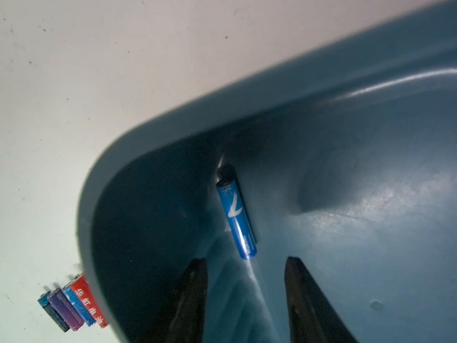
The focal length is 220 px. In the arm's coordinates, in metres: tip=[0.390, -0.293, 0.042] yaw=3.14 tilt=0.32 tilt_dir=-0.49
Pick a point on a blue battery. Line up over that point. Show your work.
Blue battery: at (225, 186)
Going straight down, the gripper lands at: (263, 224)
Offset right in the image ≈ -0.018 m
Offset up in the image ≈ 0.023 m
Image right, in the arm's axes = (cos(yaw), sin(yaw)) = (cos(3.14), sin(3.14)) = (-1.000, 0.002)
Image up, in the arm's axes = (-sin(yaw), cos(yaw)) = (-0.002, -1.000)
Move = offset right × image right + offset up × image up = -0.018 × (-1.000, 0.002) + 0.023 × (-0.002, -1.000) = (0.018, -0.023) m
Target = tip + move = (0.390, -0.293) + (0.018, -0.023) = (0.408, -0.316) m
Distance to move = √(0.018² + (-0.023)²) = 0.029 m
Lined up before the move (within 0.02 m)? 0.029 ≥ 0.02, so no
